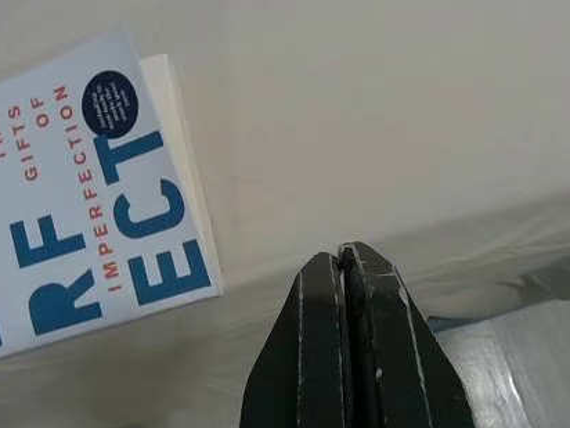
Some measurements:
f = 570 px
<question>How much is the distance from point x=222, y=46 to the book seen at x=35, y=216?
1: 15.5cm
2: 34.0cm</question>
<answer>1: 15.5cm</answer>
<question>Which is nearest the camera out of the book seen at x=35, y=216 and point x=222, y=46?
1: the book seen at x=35, y=216
2: point x=222, y=46</question>
<answer>1: the book seen at x=35, y=216</answer>
<question>What's the depth of point x=325, y=263 in this frame?
1: 6.4cm
2: 9.8cm</question>
<answer>2: 9.8cm</answer>
<question>Does point x=144, y=202 fall at a range of less than 20cm from the camera?
1: No
2: Yes</question>
<answer>1: No</answer>
<question>What depth would a depth sensor at the camera report for point x=61, y=356?
1: 17.1cm
2: 33.6cm
3: 8.7cm</question>
<answer>2: 33.6cm</answer>
<question>Can you estimate how far point x=96, y=305 is from point x=61, y=356?
1: 2.7cm
2: 1.3cm
3: 11.1cm
4: 5.4cm</question>
<answer>4: 5.4cm</answer>
